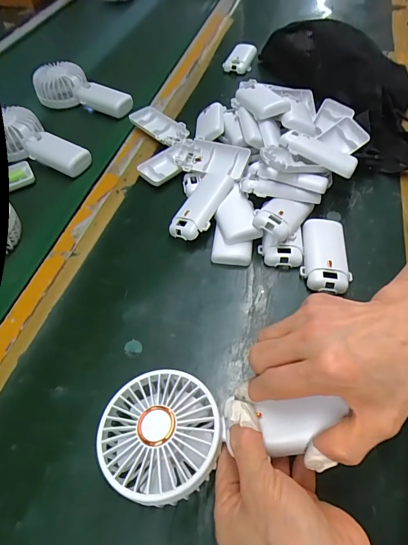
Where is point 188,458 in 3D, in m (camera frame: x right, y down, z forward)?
(-0.010, 0.121, 0.227)

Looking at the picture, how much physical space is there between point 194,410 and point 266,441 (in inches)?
2.09

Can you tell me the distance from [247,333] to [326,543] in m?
0.177

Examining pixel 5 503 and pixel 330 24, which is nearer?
pixel 5 503

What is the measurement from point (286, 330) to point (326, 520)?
104mm

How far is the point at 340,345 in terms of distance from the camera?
19.7 centimetres

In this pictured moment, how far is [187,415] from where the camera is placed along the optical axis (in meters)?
0.245

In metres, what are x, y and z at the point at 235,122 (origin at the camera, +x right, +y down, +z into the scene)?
(0.043, -0.208, 0.483)

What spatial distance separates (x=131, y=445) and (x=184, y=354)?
0.099 meters

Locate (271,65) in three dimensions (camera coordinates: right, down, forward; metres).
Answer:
(0.122, -0.375, 0.631)

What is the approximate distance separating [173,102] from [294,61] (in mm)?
214

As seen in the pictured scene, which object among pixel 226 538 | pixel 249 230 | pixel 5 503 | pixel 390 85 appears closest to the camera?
pixel 226 538

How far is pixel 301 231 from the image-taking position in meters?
0.387

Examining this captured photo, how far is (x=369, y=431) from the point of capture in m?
0.198

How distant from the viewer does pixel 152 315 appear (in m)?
0.347

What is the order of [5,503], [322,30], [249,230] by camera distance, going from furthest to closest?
[322,30], [249,230], [5,503]

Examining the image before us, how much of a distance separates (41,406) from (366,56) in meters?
0.641

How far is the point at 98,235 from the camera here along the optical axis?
0.413 m

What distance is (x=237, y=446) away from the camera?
0.216 m

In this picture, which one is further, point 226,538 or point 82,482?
point 82,482

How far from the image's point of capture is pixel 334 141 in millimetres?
443

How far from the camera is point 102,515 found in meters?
0.251

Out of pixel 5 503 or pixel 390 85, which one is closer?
pixel 5 503
